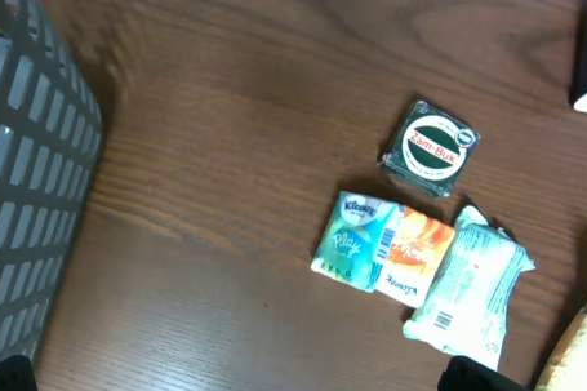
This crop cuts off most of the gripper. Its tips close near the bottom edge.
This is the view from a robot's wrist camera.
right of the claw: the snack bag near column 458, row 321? Yep.
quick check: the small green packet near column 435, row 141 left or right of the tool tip right
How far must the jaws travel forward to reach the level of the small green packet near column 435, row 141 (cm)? 28.5
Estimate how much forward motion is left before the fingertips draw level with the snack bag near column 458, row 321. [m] 0.208
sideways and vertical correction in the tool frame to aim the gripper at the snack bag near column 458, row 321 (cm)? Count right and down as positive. 18.7, 14.7
